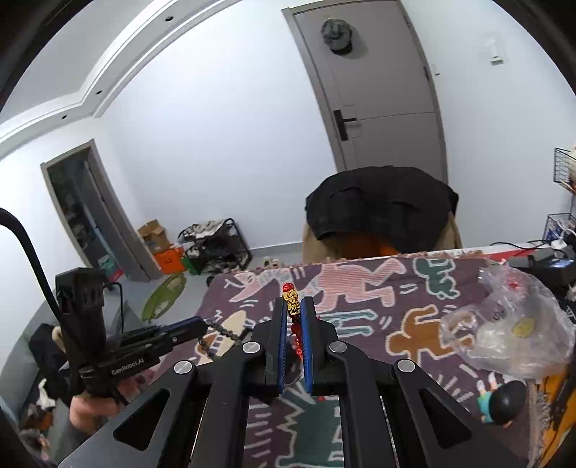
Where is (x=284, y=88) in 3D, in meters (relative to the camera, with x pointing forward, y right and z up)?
(1.308, -0.046, 1.156)

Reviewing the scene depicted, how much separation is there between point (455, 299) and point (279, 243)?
1821 mm

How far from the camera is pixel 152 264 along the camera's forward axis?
2.47 metres

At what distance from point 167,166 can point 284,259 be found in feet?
4.92

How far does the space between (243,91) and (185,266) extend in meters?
1.92

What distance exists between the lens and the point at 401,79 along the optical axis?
1062mm

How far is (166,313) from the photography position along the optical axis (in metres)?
1.86

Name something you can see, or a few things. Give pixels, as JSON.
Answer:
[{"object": "crumpled clear plastic bag", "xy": [511, 324]}, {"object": "strand", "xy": [220, 331]}, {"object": "small figurine", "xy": [499, 400]}]

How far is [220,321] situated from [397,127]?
1602 millimetres

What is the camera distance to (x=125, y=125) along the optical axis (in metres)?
1.63

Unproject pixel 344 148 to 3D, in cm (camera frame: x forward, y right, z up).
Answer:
(148.0, 39.2, 72.7)

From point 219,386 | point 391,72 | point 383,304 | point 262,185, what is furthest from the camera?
point 262,185

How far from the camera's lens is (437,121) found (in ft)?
3.81

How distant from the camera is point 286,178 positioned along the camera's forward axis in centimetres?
172.4

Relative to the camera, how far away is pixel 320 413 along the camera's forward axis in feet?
0.92

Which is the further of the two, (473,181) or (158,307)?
(158,307)

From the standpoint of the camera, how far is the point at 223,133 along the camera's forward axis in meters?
1.59

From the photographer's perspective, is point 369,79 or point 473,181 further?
point 369,79
